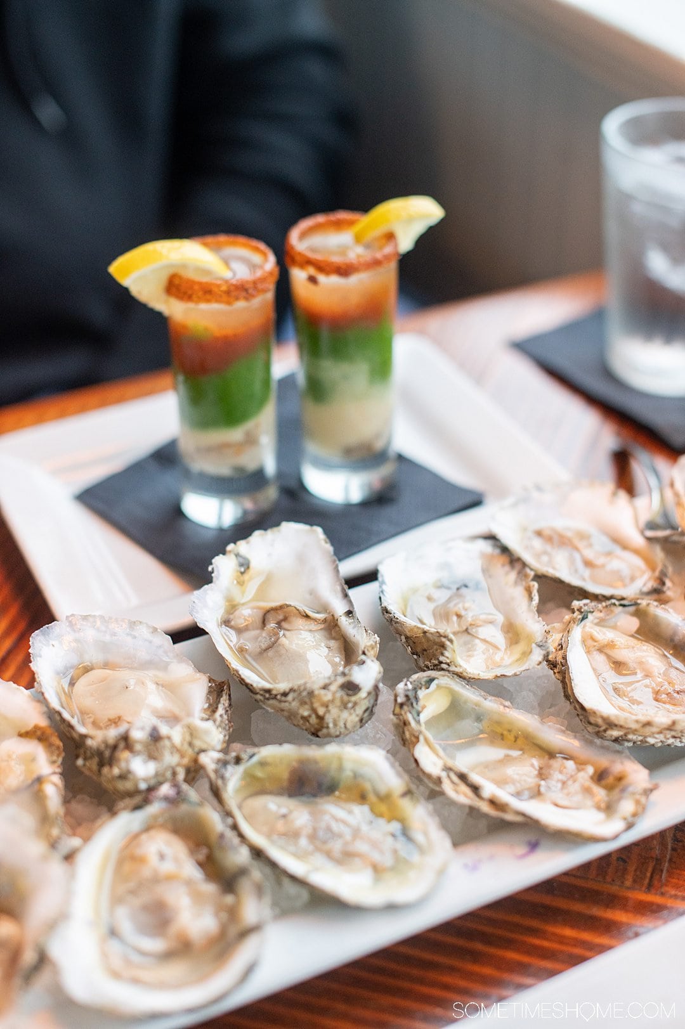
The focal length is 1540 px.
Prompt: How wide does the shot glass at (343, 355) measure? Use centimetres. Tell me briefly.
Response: Somewhere near 3.5 cm.

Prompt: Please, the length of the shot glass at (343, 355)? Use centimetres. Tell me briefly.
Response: around 11.1 cm

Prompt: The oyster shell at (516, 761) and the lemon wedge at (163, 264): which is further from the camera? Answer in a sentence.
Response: The more distant is the lemon wedge.

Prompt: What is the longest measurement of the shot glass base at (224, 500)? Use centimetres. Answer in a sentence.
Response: It measures roughly 3.7 cm.

